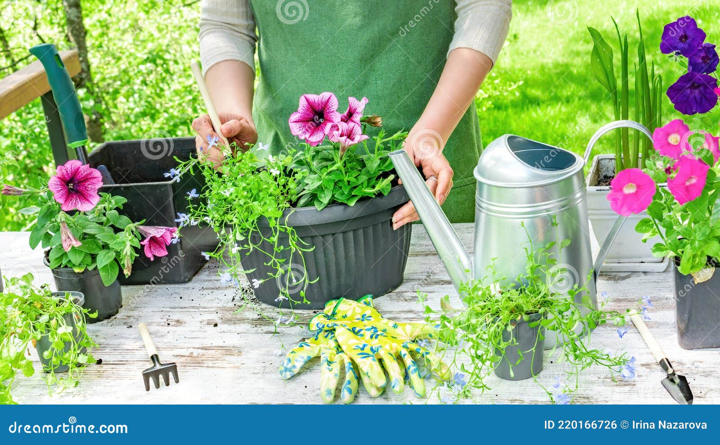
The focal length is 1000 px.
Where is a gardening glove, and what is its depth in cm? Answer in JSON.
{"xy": [380, 344], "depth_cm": 144.7}
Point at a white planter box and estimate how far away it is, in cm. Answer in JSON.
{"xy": [627, 235], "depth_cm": 166.8}
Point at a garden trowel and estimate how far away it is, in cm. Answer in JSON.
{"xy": [67, 104], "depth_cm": 166.2}
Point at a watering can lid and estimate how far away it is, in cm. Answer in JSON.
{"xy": [525, 163], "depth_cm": 138.4}
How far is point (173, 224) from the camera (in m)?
1.696
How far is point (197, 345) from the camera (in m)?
1.558
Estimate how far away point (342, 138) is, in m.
1.554
